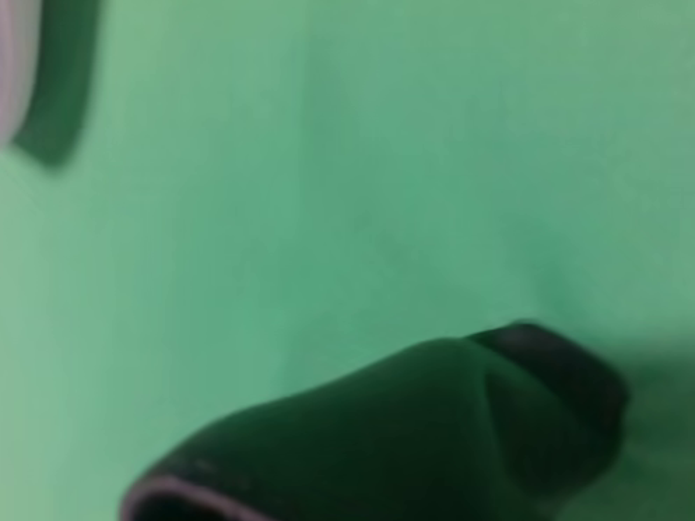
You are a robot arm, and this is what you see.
Depth to the spot at pixel <450, 236>, please. [millimeters] Answer: 214 mm.
Tell me the distance from the camera to the spot at pixel <446, 310>. [millimeters] Answer: Somewhere near 220 mm.
Which is closer: the spot at pixel <578, 28>, the spot at pixel <99, 231>? Answer: The spot at pixel <578, 28> is in front.
Distance between the spot at pixel <446, 310> and the spot at pixel <99, 231> please
[millimeters] Answer: 109 mm or so.
